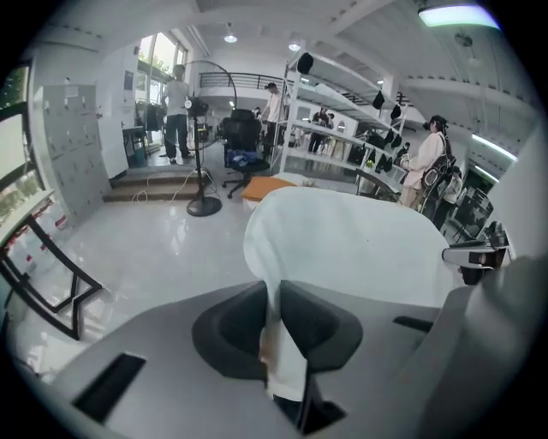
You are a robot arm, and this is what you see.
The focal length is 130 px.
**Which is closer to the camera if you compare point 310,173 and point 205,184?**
Point 205,184

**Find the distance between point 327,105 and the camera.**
Roughly 1.69 m

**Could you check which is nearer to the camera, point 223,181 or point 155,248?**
Point 155,248

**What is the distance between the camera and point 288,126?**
Roughly 1.35 m

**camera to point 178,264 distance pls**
Roughly 0.87 m

